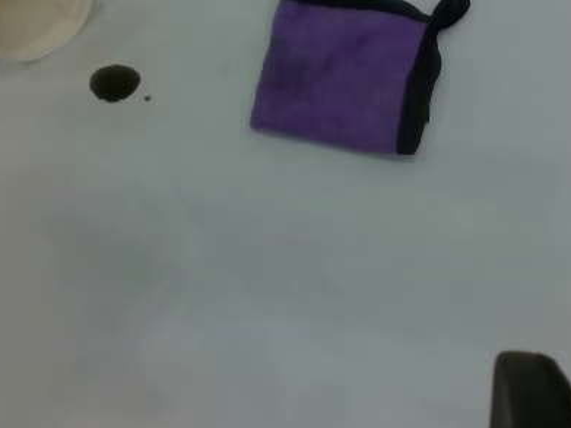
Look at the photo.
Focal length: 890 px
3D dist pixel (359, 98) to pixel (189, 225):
13.7 centimetres
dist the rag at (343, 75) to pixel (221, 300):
17.2 centimetres
